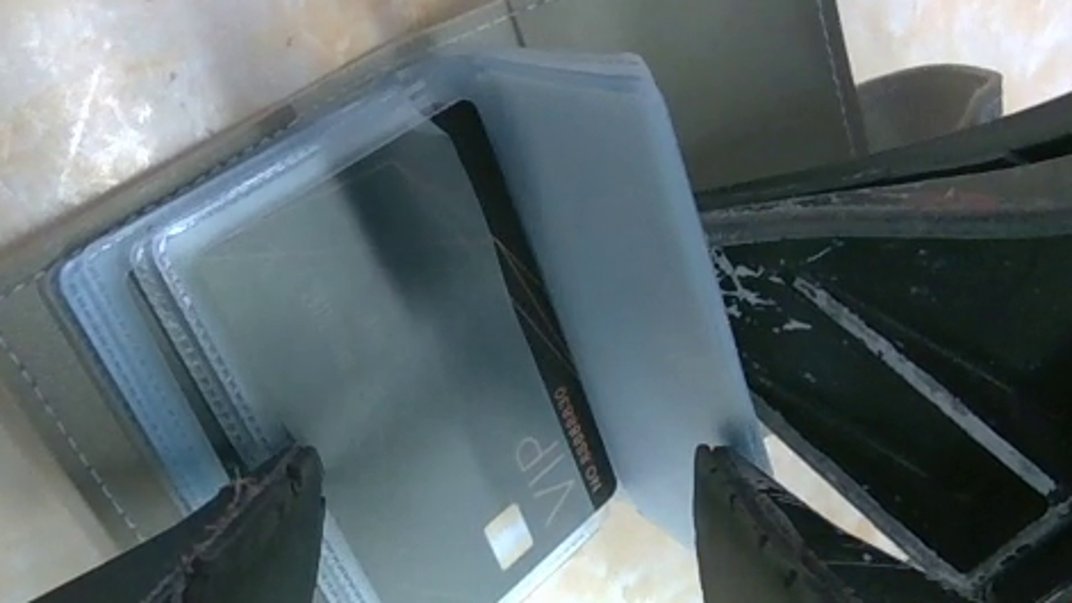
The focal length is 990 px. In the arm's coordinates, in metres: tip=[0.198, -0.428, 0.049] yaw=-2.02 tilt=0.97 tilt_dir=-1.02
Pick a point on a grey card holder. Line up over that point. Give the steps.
Grey card holder: at (711, 1)
Going straight down, the gripper lands at: (434, 451)
Gap right in the image ≈ 0.048 m
Gap up in the image ≈ 0.078 m
Image right, in the arm's axes = (cos(yaw), sin(yaw)) = (cos(-2.02), sin(-2.02)) = (-0.434, -0.901)
Image up, in the arm's axes = (-sin(yaw), cos(yaw)) = (0.901, -0.434)
Move = gap right * image right + gap up * image up = 0.048 * (-0.434, -0.901) + 0.078 * (0.901, -0.434) = (0.049, -0.077) m
New position = tip + move = (0.198, -0.428) + (0.049, -0.077) = (0.247, -0.505) m
Distance to move = sqrt(0.049^2 + (-0.077)^2) = 0.091 m
Lined up already (within 0.02 m)? 0.091 >= 0.02, so no
